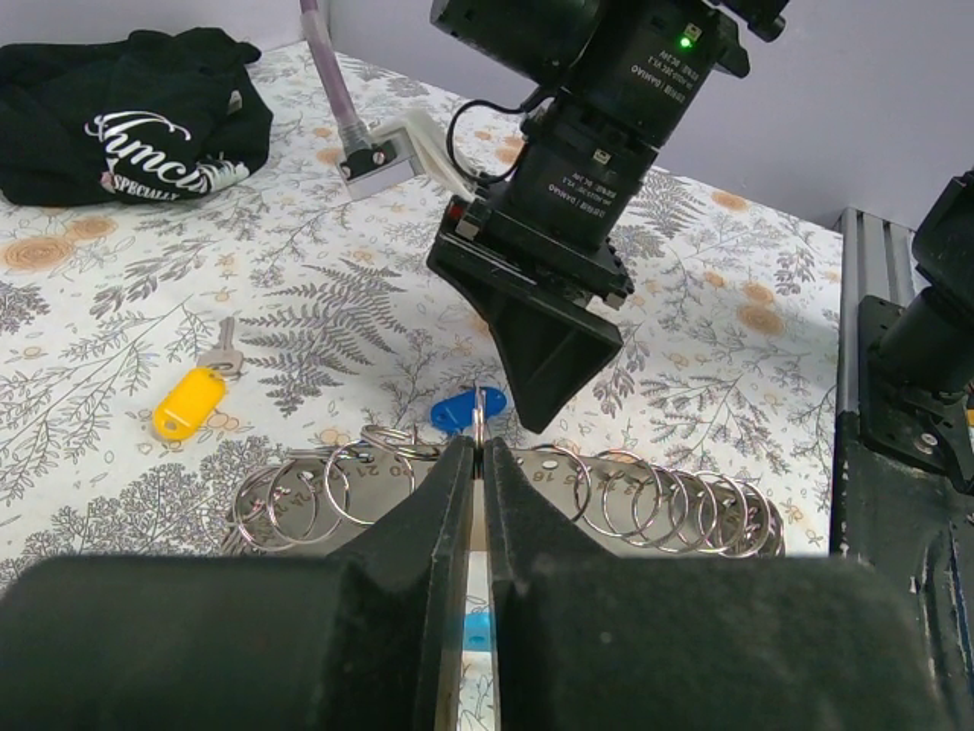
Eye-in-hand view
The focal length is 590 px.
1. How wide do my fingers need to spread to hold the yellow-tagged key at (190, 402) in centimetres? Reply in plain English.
A gripper closing on the yellow-tagged key at (190, 402) needs an opening of about 2.3 centimeters.
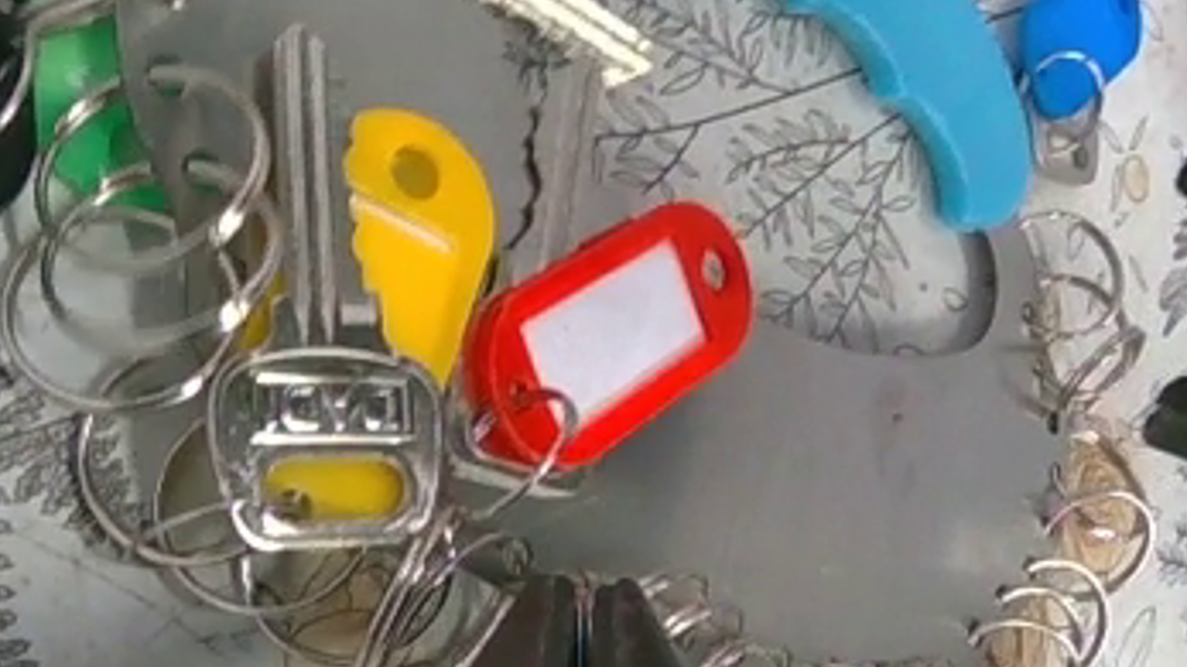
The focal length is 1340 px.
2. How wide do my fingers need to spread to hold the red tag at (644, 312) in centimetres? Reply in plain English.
A gripper closing on the red tag at (644, 312) needs an opening of about 2.2 centimeters.
